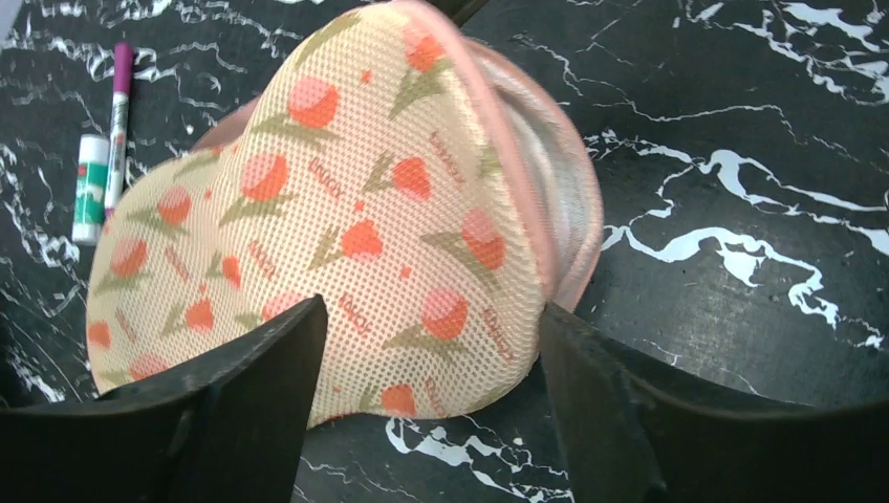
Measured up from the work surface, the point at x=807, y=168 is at 0.0 cm.
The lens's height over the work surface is 24.9 cm.
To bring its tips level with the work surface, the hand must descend 10.6 cm.
